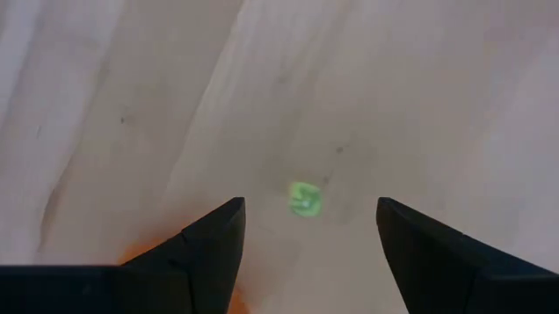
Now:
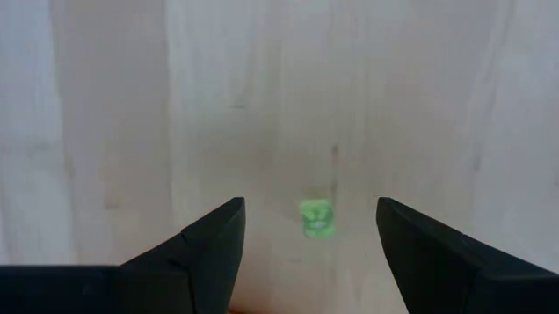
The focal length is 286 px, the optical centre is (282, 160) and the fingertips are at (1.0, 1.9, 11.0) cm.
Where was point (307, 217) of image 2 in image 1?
[295, 196]
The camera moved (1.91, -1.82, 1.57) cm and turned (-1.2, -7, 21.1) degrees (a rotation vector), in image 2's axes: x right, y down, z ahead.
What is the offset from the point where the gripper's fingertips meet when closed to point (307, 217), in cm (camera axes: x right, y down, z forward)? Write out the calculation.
Same point in image 1: (295, 196)
Lens distortion: small
Without the rotation = (295, 196) rotated by (1.2, 7, -21.1) degrees = (341, 177)
Parallax in y = 177 - 217 = -40 px
Pixels from centre = 177 - 160 = 17 px
Depth = (focal length × move down - pixels from centre × move ahead) / parallax = (286 × (-1.82) - 17 × 1.57) / (-40) = (-520.52 - 26.69) / (-40) = -547.21 / (-40) = 13.7 cm
Right of the camera = (x - centre x) × depth / focal length = (307 - 282) × 13.7 / 286 = 1.2 cm
Down from the camera = (y - centre y) × depth / focal length = (217 - 160) × 13.7 / 286 = 2.7 cm
From the fingertips = (right, down, depth) - fingertips = (1.2, 2.7, 13.7) - (1.0, 1.9, 11.0) = (0.2, 0.8, 2.7) cm
Would the fingertips close on that exact spot? no
